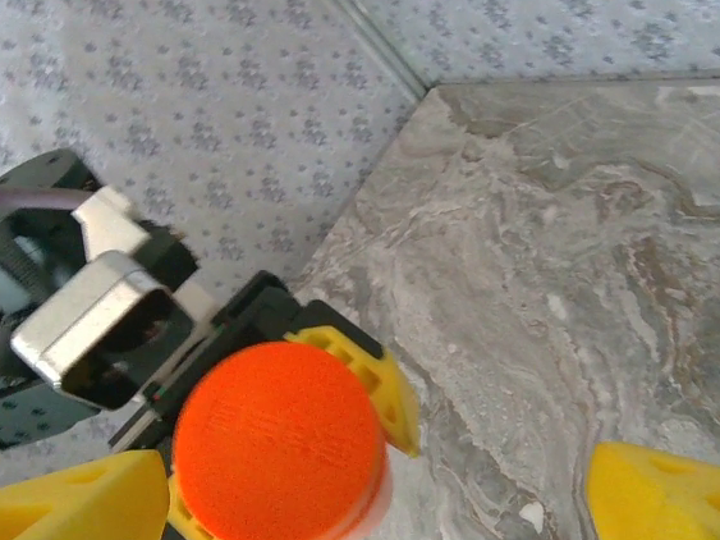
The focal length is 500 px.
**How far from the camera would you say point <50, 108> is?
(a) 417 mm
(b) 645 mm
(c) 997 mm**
(b)

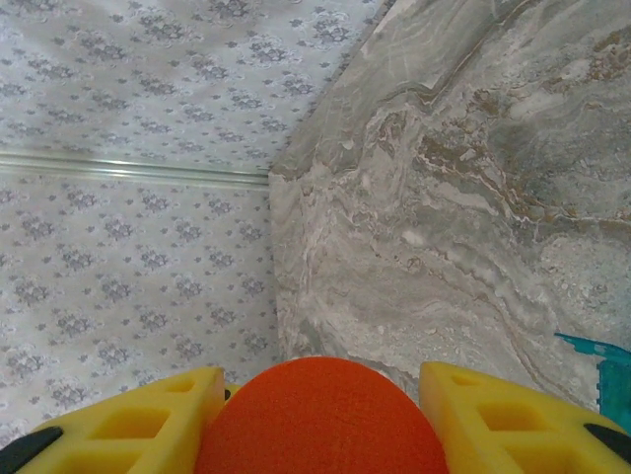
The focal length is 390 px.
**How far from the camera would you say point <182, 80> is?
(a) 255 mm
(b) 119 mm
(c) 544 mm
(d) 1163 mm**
(c)

